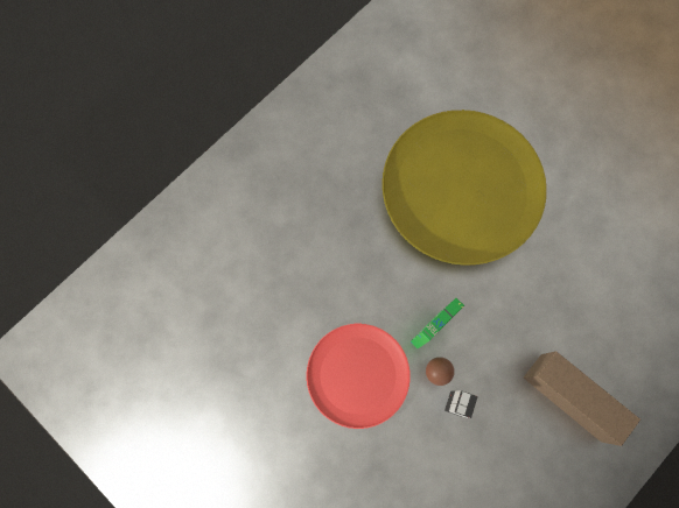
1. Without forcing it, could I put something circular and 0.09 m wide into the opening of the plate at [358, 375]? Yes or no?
yes
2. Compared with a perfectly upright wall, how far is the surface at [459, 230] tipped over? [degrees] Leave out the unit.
90
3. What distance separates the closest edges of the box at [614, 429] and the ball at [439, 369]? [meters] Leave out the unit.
0.09
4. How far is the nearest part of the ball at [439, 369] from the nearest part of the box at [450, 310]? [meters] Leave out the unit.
0.02
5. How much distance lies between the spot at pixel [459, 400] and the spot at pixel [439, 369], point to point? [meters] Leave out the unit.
0.06
